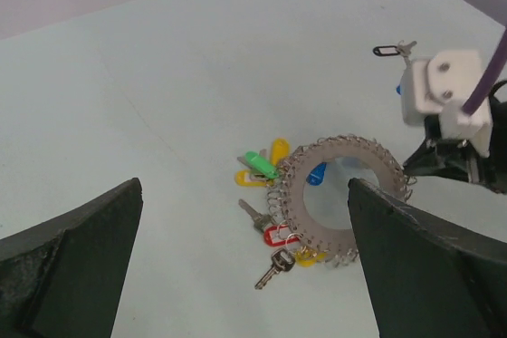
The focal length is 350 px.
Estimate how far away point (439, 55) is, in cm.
23.6
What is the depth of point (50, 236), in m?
0.09
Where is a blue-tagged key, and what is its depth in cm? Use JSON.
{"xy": [315, 178], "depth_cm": 44.2}
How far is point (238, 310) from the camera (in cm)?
35.8
